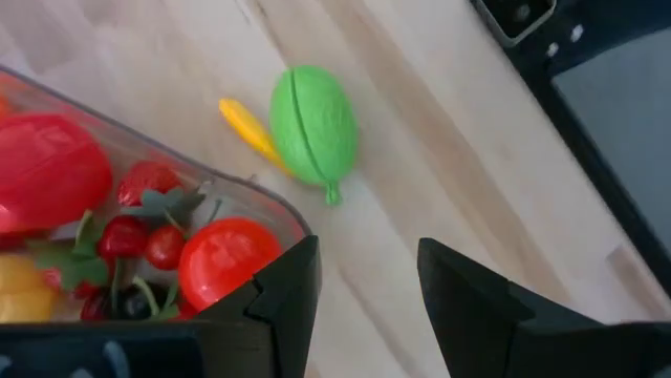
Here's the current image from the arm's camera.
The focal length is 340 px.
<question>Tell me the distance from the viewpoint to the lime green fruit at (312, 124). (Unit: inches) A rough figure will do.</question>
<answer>The lime green fruit at (312, 124) sits about 7 in away.</answer>
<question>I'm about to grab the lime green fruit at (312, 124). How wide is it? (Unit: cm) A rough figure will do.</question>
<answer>Maybe 5 cm.</answer>
